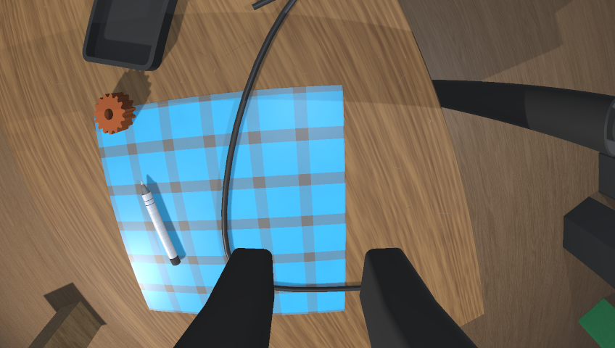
1. Advance the TCP 10 centimeters along its approach direction: would it remain short of the surface at (302, 305)? True or false?
true
2. For the fingertips to meet the gear, what sideways, vertical and forward/back shift is required (centimetres)? Answer in a sentence.
In the tool frame, the gear is offset from the fingertips by 17.8 centimeters left, 2.8 centimeters up and 18.6 centimeters forward.
3. the pen or the surface at (297, 101) closer to fingers
Answer in a sentence.
Relative to the fingertips, the closer of the pen and the surface at (297, 101) is the surface at (297, 101).
4. How far off is the tray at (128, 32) from the hand's fingertips (centimetres)? Answer in a sentence.
Measured at the fingertips, my distance to the tray is 29.1 centimeters.
5. Is the surface at (419, 197) within a radius of 17 centimeters around the gripper fingertips? True or false?
false
6. sideways and vertical correction to aim the gripper at the surface at (302, 305) (centimetres)? Answer in a sentence.
The alignment correction needed for the surface at (302, 305) in the tool frame is 0.6 centimeters left and 21.1 centimeters down.
